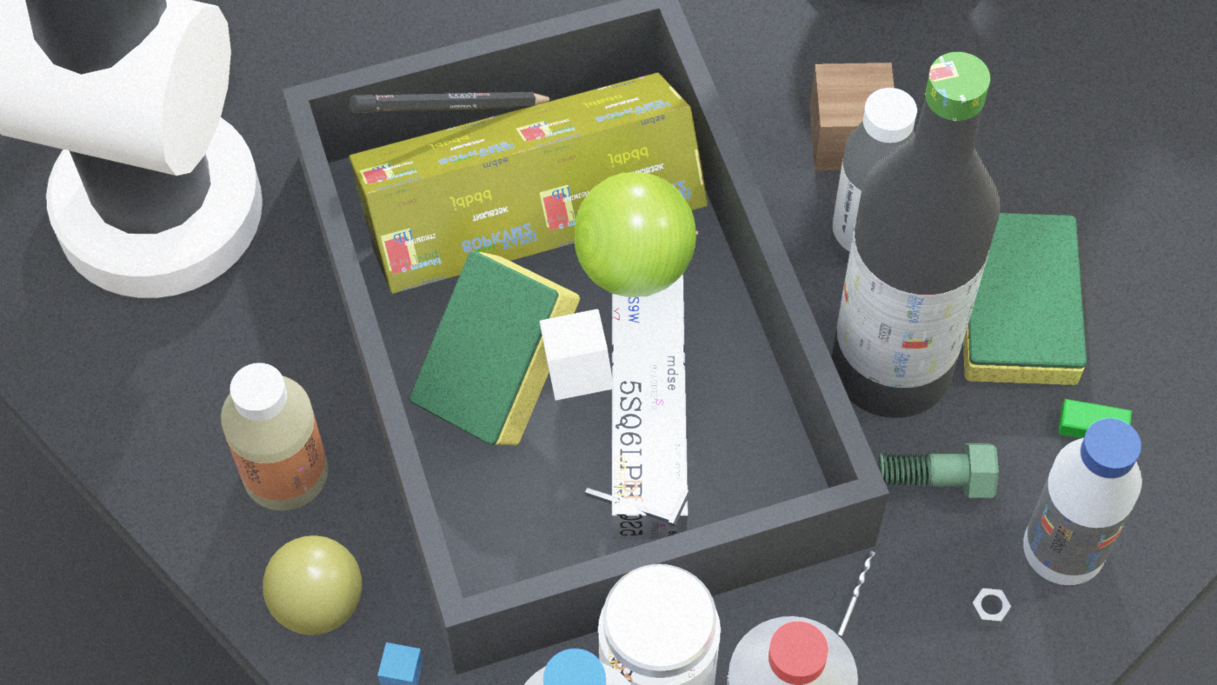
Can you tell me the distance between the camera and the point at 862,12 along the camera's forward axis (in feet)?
4.701

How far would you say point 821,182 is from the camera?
1.366m

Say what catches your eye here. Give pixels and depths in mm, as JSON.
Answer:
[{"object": "jar", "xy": [660, 628], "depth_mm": 1082}]

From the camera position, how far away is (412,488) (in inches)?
46.35

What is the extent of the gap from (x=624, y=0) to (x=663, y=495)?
33.8cm

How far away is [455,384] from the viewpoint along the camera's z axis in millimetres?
1242

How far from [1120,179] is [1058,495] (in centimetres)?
30.0

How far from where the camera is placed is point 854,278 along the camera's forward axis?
3.892 feet

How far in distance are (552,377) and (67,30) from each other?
0.333 metres

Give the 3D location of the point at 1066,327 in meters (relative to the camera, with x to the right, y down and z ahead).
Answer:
(0.282, -0.009, 1.279)

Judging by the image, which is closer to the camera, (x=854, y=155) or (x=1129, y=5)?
(x=854, y=155)

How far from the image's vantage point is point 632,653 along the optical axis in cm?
107.5

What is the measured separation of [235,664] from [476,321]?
76.5cm

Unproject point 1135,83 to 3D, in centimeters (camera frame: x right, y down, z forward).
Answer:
(35.6, -17.5, 140.2)

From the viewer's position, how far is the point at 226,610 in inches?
48.13

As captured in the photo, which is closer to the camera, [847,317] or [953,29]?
[847,317]

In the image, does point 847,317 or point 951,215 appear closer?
point 951,215

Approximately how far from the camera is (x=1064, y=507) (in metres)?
1.151
